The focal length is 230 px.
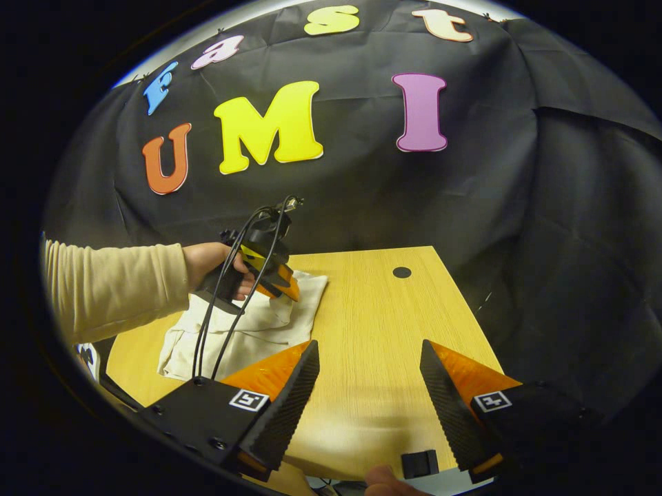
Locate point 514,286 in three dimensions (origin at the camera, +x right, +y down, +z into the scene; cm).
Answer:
(72.5, 17.5, 65.5)

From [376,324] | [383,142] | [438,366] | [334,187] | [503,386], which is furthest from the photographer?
[334,187]

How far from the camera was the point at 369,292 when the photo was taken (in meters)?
0.581

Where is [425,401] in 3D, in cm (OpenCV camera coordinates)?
(14.6, 29.9, 26.6)

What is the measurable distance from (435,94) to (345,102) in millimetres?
273

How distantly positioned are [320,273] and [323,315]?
20.3 cm

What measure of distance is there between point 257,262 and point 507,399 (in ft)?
1.182

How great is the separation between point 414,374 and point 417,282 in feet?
1.049

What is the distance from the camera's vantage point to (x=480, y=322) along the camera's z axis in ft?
2.929

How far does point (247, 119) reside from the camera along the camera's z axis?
0.569 meters

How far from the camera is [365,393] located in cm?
31.0

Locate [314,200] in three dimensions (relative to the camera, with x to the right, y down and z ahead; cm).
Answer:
(-5.6, -17.6, 71.0)

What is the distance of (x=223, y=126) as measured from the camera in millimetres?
581

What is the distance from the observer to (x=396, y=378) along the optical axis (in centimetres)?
32.7

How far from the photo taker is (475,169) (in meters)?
0.573

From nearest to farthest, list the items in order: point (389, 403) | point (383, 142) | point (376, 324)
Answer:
point (389, 403) → point (376, 324) → point (383, 142)

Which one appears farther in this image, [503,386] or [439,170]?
[439,170]

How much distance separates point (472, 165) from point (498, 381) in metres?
0.734

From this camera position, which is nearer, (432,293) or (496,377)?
(496,377)

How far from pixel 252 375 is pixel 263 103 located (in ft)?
2.501

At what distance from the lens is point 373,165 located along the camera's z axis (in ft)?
2.056

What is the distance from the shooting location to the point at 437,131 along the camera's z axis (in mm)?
529

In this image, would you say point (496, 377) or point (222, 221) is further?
point (222, 221)
